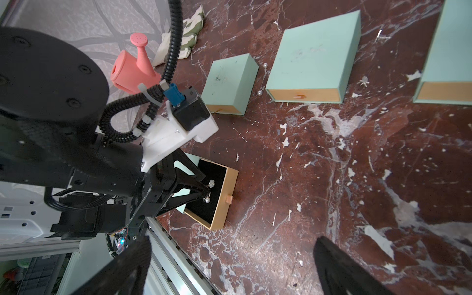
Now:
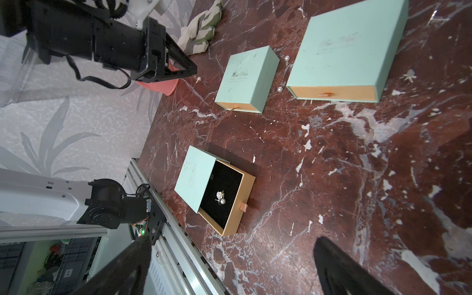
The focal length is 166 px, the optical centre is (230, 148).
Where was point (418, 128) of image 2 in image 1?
[372, 124]
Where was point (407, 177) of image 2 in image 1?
[366, 164]
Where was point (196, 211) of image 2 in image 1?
[182, 211]
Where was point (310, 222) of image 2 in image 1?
[290, 211]
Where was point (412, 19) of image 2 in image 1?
[364, 36]
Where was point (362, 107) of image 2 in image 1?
[329, 107]
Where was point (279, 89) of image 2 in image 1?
[259, 93]
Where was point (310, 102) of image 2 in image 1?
[287, 104]
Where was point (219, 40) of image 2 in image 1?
[201, 47]
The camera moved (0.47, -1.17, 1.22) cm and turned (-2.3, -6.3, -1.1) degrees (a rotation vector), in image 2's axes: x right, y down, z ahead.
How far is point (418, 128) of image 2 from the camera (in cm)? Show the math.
In image 1: (372, 124)
Lens distortion: small
With the camera's turn undone = (372, 124) rotated by (2.3, 6.3, 1.1) degrees = (409, 117)
Shift in y = 117 - 128 = -11 px
Pixels from centre = 117 - 148 = -31 px
Depth = (focal length * move down - pixels from centre * move ahead) / shift = (166 * (-1.17) - (-31) * 1.22) / (-11) = (-194.22 - (-37.82)) / (-11) = -156.4 / (-11) = 14.2 cm
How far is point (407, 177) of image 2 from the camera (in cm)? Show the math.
In image 1: (366, 164)
Lens distortion: small
With the camera's turn undone = (366, 164) rotated by (2.3, 6.3, 1.1) degrees = (399, 162)
Shift in y = 162 - 177 = -15 px
Pixels from centre = 162 - 148 = 14 px
Depth = (focal length * move down - pixels from centre * move ahead) / shift = (166 * (-1.17) - 14 * 1.22) / (-15) = (-194.22 - 17.08) / (-15) = -211.3 / (-15) = 14.1 cm
